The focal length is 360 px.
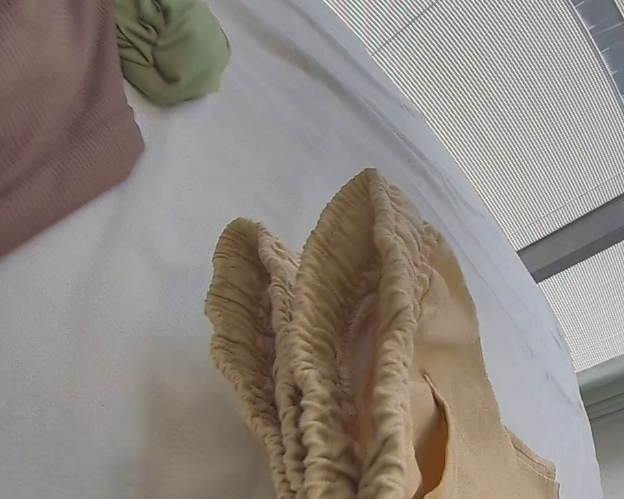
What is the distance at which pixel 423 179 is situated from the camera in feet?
1.794

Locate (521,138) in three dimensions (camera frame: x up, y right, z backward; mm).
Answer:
(417, 726, -1135)

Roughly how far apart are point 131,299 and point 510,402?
1.388 feet

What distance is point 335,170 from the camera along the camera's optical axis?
0.328 m

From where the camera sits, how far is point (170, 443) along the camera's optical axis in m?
0.112

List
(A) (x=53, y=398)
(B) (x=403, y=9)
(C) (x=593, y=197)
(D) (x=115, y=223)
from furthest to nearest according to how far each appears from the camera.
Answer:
(C) (x=593, y=197) → (B) (x=403, y=9) → (D) (x=115, y=223) → (A) (x=53, y=398)

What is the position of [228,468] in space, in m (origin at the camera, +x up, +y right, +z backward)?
(-0.085, -0.034, -0.121)

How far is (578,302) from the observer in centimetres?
129.0

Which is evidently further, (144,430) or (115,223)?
(115,223)

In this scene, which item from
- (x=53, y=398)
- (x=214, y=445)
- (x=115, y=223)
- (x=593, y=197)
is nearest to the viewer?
(x=53, y=398)

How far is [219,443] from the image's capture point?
12.5cm

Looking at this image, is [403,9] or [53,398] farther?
[403,9]

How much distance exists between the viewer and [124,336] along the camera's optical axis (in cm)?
12.4

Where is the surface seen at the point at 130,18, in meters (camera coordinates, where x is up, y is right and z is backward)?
(0.145, -0.110, -0.191)

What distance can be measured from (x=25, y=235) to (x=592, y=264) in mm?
1641

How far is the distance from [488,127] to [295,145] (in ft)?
3.623

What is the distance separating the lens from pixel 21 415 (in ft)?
0.275

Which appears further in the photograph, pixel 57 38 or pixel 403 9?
pixel 403 9

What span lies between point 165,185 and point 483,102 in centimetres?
122.9

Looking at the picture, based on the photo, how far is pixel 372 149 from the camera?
17.02 inches

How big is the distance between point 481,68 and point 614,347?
1411 mm

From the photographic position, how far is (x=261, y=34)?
384mm

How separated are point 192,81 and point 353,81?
1.350ft
